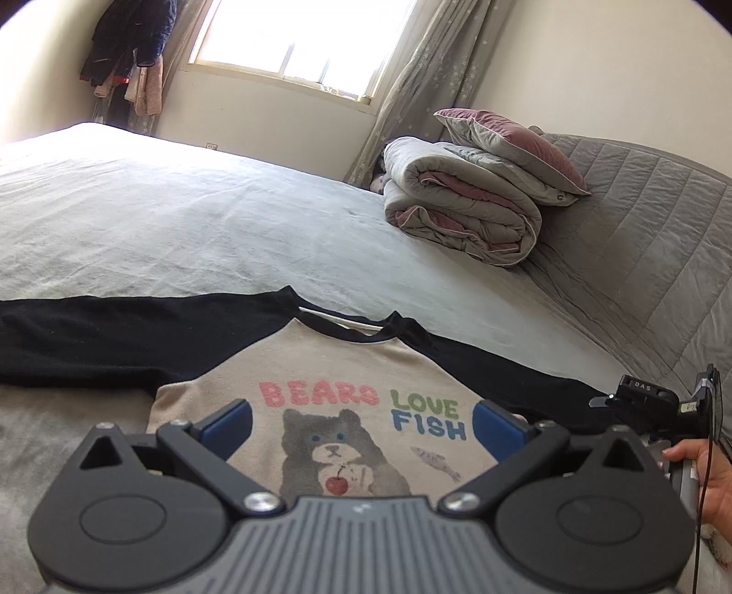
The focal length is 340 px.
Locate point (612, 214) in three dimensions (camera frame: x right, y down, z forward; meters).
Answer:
(0.792, -0.341, 0.829)

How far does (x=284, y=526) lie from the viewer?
0.05m

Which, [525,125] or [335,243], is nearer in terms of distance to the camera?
[335,243]

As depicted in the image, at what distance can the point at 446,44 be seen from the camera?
1.71 meters

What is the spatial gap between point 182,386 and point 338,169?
2305 millimetres

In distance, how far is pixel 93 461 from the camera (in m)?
0.07

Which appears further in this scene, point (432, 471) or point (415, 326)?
point (415, 326)

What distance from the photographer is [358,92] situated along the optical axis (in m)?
2.08

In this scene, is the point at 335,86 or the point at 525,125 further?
the point at 335,86

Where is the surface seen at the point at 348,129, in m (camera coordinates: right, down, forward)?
(-0.089, -1.329, 2.104)

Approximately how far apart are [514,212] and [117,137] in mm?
1487

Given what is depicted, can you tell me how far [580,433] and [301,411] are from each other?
0.37 meters

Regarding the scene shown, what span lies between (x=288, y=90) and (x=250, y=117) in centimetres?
31.9

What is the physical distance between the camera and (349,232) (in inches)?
29.73

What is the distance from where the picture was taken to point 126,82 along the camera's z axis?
1.36 meters

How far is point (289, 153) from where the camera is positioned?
6.987 ft

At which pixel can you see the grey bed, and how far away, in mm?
(182, 219), 507 mm

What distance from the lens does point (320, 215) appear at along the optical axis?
80.5cm
